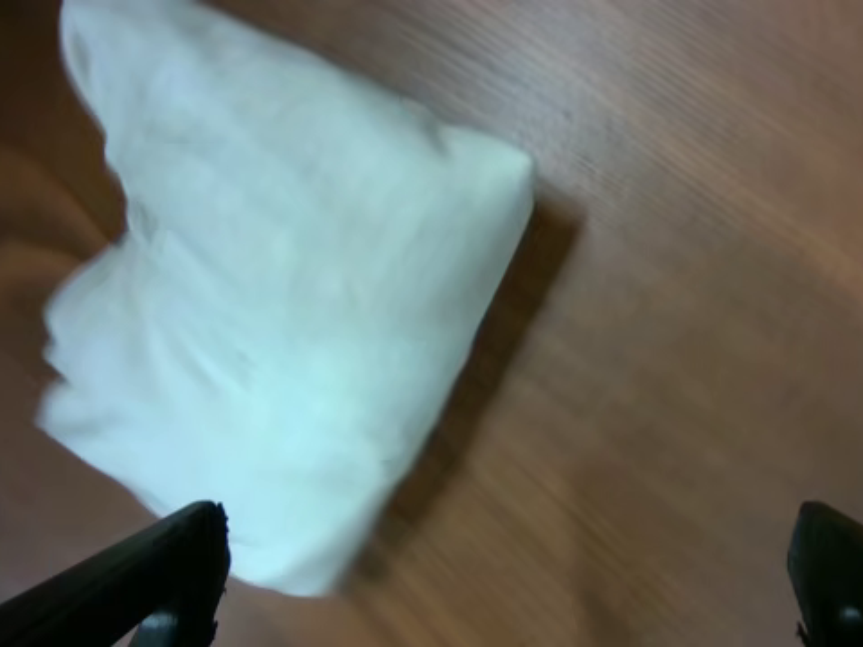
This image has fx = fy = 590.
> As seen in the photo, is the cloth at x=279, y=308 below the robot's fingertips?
No.
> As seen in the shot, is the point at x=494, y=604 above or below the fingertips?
The point at x=494, y=604 appears below the fingertips in the shot.
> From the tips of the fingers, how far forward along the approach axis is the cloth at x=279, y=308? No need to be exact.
10 centimeters.
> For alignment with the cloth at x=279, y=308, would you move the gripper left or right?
Going by the photo, left.
